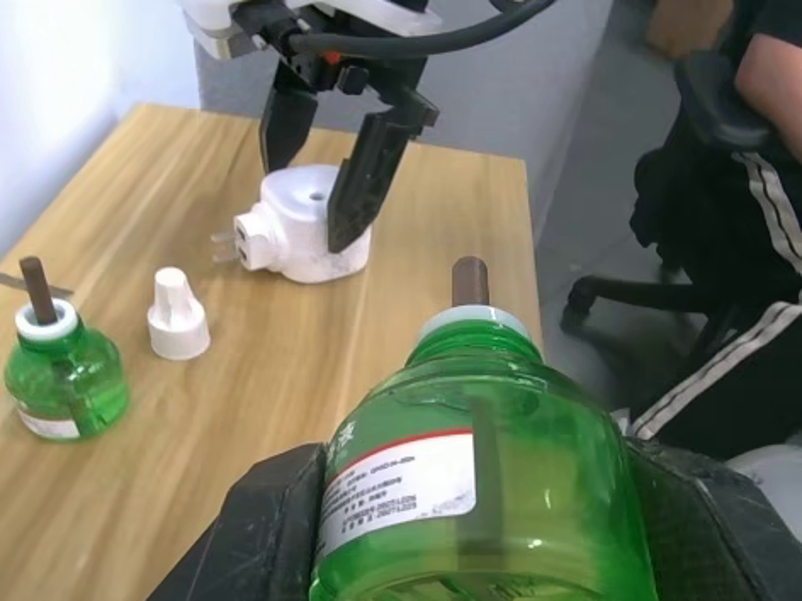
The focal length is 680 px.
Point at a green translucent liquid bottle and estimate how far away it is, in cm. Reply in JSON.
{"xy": [483, 552], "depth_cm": 6.7}
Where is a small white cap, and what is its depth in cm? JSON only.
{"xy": [177, 318], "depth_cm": 30.8}
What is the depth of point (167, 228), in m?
0.393
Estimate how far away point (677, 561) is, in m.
0.076
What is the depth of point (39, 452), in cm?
27.3
